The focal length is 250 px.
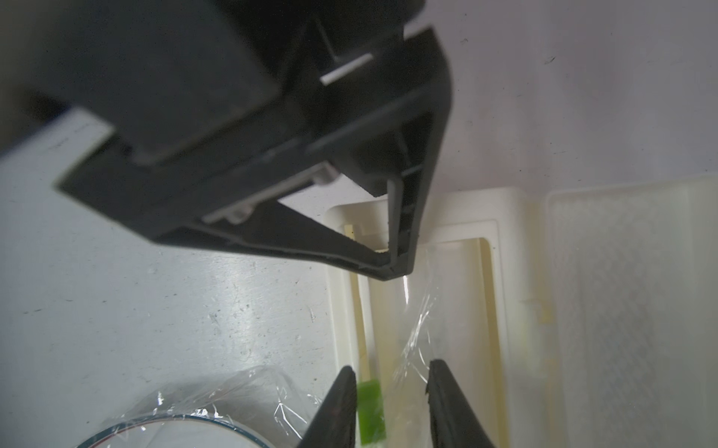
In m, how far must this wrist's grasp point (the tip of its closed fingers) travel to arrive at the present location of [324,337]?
0.10

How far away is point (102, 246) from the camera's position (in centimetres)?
17.4

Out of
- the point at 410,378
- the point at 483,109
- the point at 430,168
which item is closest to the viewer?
the point at 430,168

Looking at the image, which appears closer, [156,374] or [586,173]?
[156,374]

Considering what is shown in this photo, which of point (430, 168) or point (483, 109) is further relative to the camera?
point (483, 109)

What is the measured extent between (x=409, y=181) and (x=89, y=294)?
0.23m

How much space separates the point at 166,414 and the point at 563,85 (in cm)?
37.7

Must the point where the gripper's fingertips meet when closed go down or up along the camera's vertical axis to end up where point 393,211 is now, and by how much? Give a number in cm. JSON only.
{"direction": "up", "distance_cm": 5.6}

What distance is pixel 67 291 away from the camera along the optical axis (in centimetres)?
17.1

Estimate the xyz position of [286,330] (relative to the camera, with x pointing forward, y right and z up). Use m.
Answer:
(0.180, -0.056, -0.069)

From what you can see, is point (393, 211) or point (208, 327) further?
point (208, 327)

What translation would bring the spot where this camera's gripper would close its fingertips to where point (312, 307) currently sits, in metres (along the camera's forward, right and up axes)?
(0.088, -0.042, -0.003)

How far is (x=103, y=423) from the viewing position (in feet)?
0.55

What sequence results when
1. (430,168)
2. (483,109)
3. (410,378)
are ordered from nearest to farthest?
(430,168) < (410,378) < (483,109)

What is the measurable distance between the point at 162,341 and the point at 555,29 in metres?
0.38

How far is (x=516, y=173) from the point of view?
19.9 cm

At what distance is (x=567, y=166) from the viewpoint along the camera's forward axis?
20.4cm

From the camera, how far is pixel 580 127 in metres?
0.21

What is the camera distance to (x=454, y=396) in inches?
2.74

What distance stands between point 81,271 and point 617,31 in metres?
0.45

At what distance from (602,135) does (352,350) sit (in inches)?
10.05

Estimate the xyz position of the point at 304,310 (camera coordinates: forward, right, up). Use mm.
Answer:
(182, -43, -56)

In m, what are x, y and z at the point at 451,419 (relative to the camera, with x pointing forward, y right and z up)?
(0.063, 0.022, -0.045)

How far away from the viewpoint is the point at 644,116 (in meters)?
0.21

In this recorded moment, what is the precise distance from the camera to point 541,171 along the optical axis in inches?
7.92

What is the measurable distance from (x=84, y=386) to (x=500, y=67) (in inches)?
14.64

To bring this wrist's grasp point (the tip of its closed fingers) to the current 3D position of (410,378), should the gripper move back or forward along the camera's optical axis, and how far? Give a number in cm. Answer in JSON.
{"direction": "forward", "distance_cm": 6.9}
